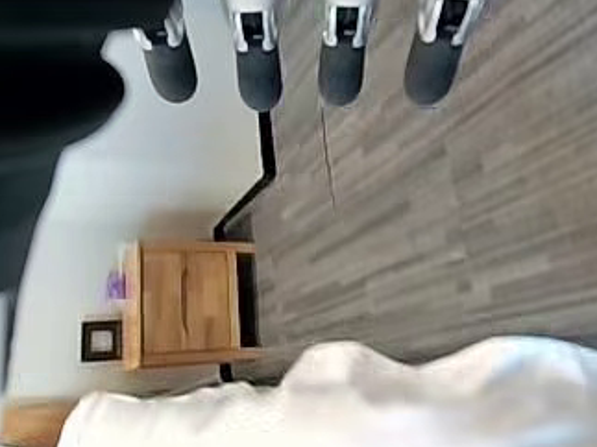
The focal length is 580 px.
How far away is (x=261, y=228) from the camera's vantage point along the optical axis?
1.754 metres

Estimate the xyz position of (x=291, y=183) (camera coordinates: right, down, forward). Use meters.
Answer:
(-0.021, -0.109, 1.587)

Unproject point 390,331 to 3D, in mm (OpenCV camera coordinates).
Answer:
(185, 217, 1209)

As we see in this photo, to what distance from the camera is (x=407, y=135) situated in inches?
45.51

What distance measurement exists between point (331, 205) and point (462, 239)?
433 millimetres

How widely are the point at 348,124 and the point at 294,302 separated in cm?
51.1

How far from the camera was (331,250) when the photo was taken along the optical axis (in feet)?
4.623

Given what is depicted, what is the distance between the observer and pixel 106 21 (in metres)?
0.059

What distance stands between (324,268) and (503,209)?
0.566 metres

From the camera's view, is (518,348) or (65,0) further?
(518,348)

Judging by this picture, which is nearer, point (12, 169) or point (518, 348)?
point (12, 169)

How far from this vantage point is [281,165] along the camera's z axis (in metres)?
1.634

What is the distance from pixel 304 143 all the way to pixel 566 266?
2.630ft

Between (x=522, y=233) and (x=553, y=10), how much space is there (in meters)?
0.332

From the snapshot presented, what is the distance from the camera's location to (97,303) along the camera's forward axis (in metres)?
1.781

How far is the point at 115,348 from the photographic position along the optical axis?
1775 millimetres

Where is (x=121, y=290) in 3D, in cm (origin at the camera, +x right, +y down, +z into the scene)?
(-55.5, 21.0, 179.8)

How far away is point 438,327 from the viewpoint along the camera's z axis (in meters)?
1.089

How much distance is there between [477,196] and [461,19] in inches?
35.57

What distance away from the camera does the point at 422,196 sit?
1.119 metres
